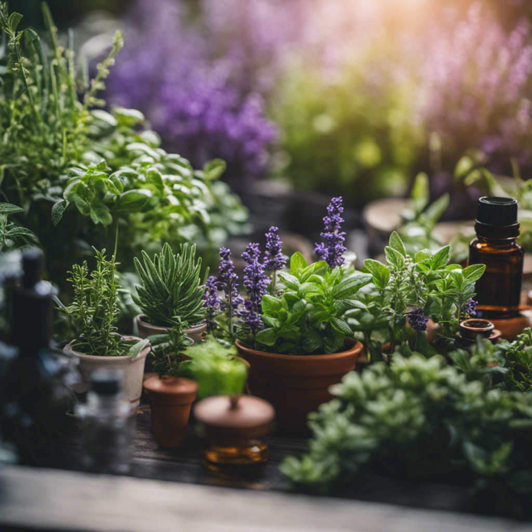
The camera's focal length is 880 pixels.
**is the black plastic cap at <31, 266> further away than 850 mm from cam
Write 1 for yes and 0 for no.**
0

**Farther one, the metal jar lid at <235, 416> or the surface at <44, 181>?**
The surface at <44, 181>

**How far is the dark dropper bottle at <497, 258> from where the picture was taken (mm)?**
704 mm

**camera to the potted herb plant at <292, 320> distance pls
I need it in mm.**
632 mm

**Could you estimate how far the terracotta pot at <297, 380> is from the camera (mm)?**
637 mm

**Q: distance between the potted herb plant at <292, 320> and the dark dropper bottle at <497, 258> (mm)?**
186 mm

**How far is the white ceramic pot at <112, 362> from me, looking through this camera (mm)?**
633 mm

